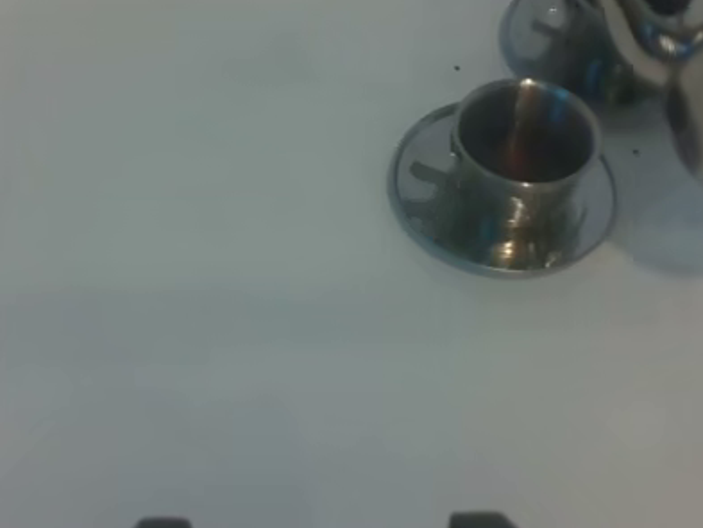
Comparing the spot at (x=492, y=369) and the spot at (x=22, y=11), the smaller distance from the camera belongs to the spot at (x=492, y=369).
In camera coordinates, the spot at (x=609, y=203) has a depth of forty-five centimetres.
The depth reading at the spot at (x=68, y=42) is forty-nine centimetres.
